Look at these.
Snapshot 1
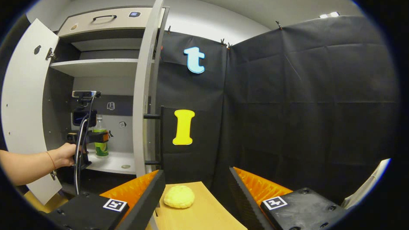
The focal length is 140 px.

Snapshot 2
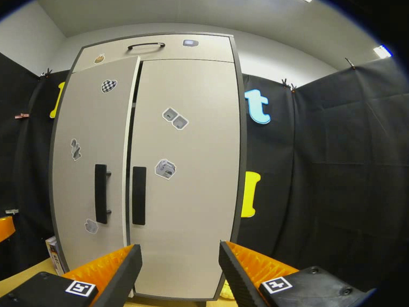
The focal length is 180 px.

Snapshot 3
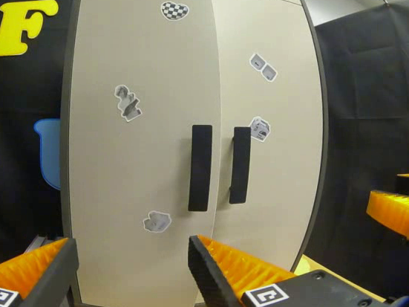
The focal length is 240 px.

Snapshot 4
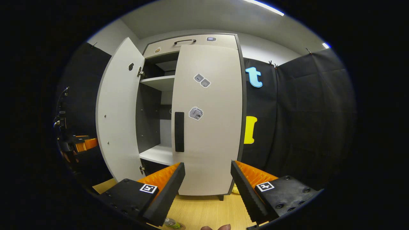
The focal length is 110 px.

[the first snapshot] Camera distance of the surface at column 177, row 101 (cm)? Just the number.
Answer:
103.8
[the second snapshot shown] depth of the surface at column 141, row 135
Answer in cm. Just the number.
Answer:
35.9
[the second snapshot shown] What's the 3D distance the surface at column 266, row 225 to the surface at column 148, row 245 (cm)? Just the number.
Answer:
91.2
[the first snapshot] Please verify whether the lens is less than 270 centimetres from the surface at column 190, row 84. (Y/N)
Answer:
Y.
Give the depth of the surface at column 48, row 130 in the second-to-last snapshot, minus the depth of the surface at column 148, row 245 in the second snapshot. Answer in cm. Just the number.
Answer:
42.4
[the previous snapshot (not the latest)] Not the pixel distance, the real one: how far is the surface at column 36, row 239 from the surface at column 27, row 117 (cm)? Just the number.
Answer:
54.0
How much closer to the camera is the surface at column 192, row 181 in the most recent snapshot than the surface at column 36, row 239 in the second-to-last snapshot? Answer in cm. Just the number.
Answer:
17.4
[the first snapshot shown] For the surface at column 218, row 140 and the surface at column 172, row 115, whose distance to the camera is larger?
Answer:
surface at column 218, row 140
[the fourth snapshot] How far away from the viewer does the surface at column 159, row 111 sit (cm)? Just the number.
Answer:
67.4
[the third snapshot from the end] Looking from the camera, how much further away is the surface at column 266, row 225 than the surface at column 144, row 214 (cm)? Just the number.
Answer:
67.0
